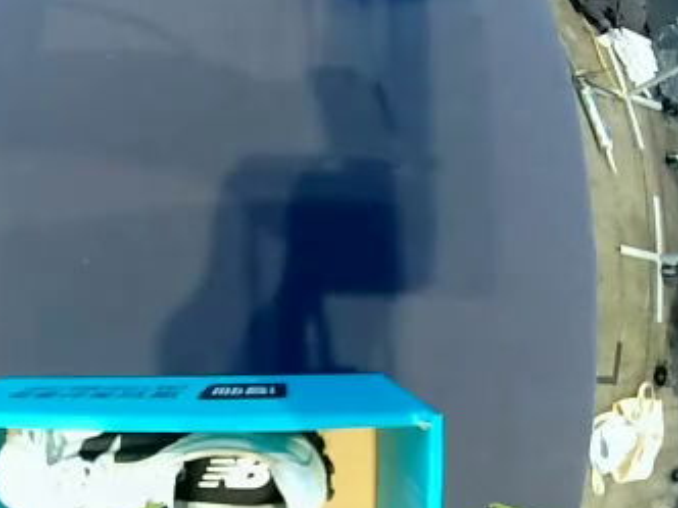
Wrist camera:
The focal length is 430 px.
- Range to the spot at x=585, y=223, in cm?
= 39.9
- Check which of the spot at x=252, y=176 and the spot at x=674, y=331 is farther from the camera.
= spot at x=674, y=331
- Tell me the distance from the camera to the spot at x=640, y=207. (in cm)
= 132.2
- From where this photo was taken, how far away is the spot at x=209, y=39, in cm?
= 37.6
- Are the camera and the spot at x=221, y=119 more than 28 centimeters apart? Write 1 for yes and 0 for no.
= 1
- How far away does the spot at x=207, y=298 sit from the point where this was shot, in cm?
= 34.3
